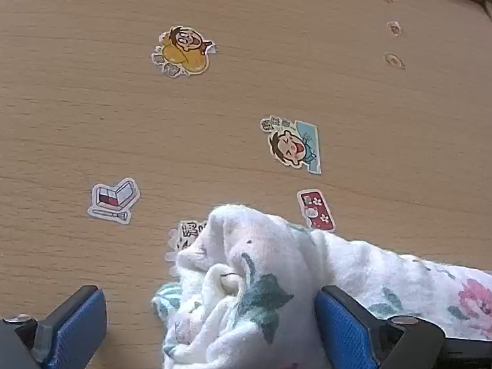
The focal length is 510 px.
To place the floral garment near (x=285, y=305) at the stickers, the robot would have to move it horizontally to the left in the image.
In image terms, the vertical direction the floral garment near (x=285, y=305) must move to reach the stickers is up.
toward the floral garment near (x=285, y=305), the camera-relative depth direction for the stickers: closer
